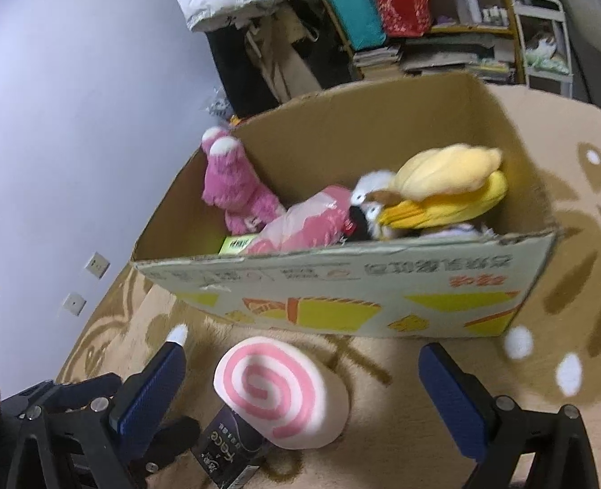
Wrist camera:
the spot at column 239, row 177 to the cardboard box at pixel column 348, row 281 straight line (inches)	5.1
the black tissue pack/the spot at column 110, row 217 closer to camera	black tissue pack
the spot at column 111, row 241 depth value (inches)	39.3
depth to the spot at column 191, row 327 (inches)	10.3
